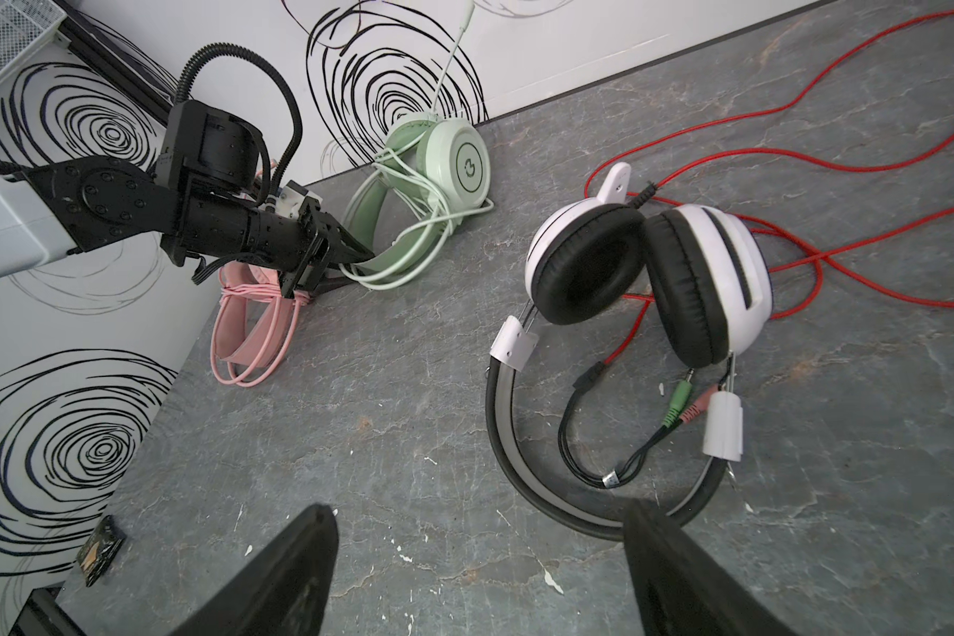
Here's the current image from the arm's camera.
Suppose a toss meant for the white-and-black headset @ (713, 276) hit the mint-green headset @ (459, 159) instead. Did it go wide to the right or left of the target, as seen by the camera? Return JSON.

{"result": "left"}

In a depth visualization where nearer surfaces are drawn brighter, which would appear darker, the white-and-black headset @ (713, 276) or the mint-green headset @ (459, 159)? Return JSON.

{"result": "the mint-green headset"}

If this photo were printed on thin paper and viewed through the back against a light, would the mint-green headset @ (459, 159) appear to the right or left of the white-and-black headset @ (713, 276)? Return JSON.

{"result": "right"}

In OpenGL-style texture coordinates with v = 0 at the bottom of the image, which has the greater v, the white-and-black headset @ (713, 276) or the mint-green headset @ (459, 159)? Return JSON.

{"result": "the mint-green headset"}

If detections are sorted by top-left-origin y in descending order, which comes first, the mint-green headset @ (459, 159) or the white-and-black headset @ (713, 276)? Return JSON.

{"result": "the white-and-black headset"}

